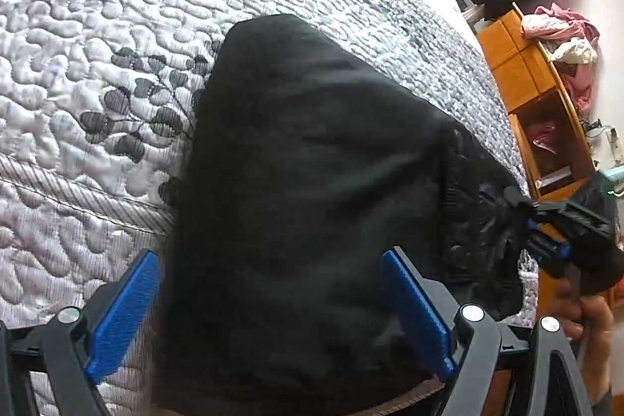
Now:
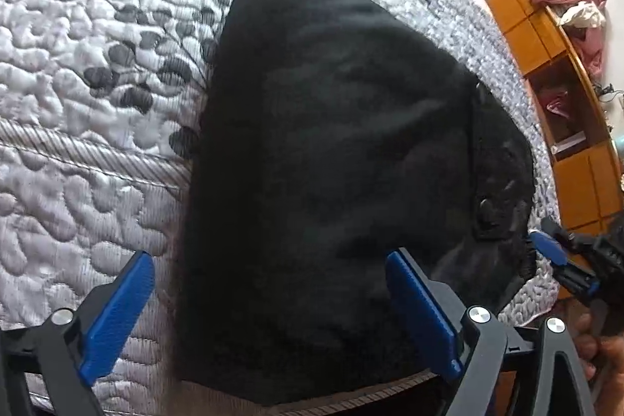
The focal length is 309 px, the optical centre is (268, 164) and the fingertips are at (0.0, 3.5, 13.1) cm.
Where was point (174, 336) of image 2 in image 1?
[155, 366]
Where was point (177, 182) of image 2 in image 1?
[165, 229]
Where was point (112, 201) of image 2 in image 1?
[104, 243]
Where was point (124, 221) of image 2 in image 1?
[115, 262]
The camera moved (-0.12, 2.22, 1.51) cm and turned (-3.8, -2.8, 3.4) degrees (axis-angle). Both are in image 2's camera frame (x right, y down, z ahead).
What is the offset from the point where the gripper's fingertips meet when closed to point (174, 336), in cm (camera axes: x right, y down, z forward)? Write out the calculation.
In image 1: (155, 366)
Lens distortion: too large to triangulate
Estimated depth ≈ 15.1 cm
Right of the camera ≈ -5.4 cm
Down from the camera ≈ 9.8 cm
Offset = (right, down, depth) − fingertips = (-5.4, 9.8, 15.1) − (0.0, 3.5, 13.1) = (-5.4, 6.3, 2.0) cm
Would closing now pinch that exact spot? no
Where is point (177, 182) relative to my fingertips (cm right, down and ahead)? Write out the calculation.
In image 1: (165, 229)
Lens distortion: too large to triangulate
Estimated depth ≈ 17.9 cm
Right of the camera ≈ -5.5 cm
Down from the camera ≈ 1.1 cm
Offset = (right, down, depth) − fingertips = (-5.5, 1.1, 17.9) − (0.0, 3.5, 13.1) = (-5.5, -2.4, 4.8) cm
Would closing now pinch that exact spot? no
